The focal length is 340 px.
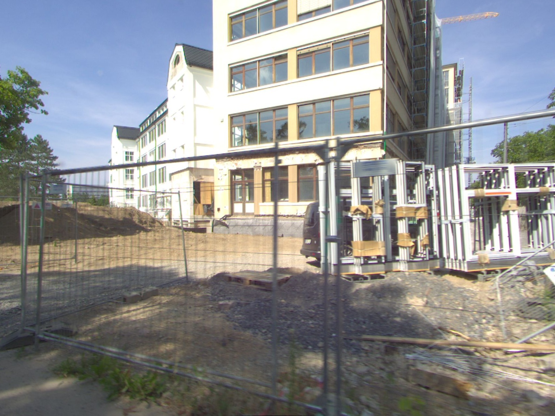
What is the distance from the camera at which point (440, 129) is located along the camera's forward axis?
2075mm

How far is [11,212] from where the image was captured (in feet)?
61.3

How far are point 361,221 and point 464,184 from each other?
8.50ft

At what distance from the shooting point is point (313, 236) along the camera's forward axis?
30.6ft

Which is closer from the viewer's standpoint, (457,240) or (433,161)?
(457,240)

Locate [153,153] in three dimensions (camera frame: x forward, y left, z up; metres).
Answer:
(66.04, 24.10, 10.16)

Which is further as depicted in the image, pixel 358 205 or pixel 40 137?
pixel 40 137

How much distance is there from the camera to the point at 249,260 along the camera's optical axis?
11085 millimetres

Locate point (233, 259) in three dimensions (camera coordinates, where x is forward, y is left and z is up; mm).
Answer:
(11450, 1493, -1660)

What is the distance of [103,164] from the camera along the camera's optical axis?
11.3ft

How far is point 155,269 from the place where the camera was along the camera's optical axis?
9327mm

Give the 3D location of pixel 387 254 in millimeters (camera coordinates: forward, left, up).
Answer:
(7370, -2368, -970)

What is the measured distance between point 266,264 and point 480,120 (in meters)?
8.81

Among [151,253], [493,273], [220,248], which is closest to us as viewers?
[493,273]

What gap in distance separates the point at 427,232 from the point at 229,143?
21.7 m

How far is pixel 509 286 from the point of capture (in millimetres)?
6775

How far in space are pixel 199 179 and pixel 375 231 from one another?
33.9 metres

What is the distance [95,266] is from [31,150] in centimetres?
7324

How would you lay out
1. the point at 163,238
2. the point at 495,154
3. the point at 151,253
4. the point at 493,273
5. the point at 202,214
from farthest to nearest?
the point at 495,154
the point at 202,214
the point at 163,238
the point at 151,253
the point at 493,273

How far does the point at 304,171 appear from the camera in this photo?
86.3 feet

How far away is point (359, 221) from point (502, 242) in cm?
379

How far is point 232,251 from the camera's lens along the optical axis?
1340 cm

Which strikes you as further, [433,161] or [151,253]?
[433,161]
